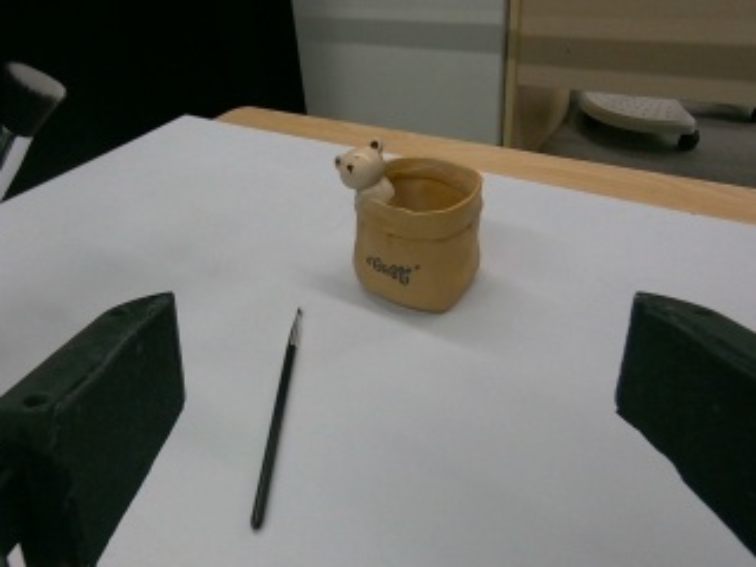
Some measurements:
object width the pot located at [416, 232]	0.07 m
Euclidean the pot located at [416, 232]–the thin brush located at [275, 414]	0.13 m
